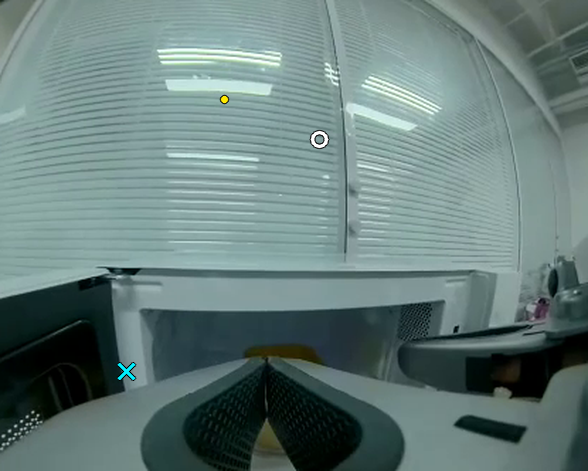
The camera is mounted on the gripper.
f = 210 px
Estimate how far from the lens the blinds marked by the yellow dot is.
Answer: 450mm
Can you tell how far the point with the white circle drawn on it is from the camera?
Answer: 511mm
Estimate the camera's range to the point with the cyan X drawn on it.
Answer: 108mm
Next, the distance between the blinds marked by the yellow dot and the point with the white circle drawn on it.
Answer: 247mm
